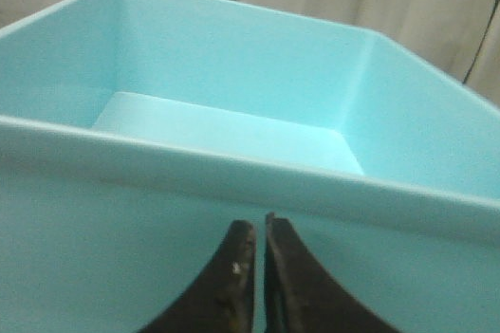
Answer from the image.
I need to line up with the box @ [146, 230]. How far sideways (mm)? 33 to the left
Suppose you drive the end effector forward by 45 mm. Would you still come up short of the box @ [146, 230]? no
